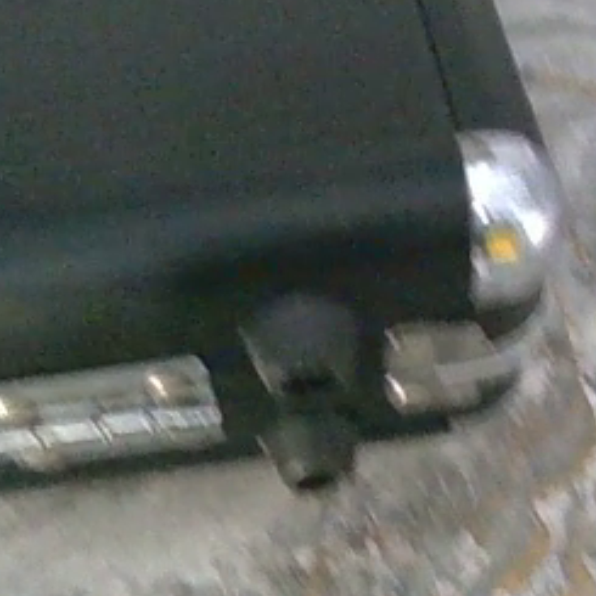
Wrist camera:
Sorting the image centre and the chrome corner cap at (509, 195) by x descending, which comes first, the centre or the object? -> The object.
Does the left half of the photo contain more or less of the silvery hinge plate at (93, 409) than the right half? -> More.
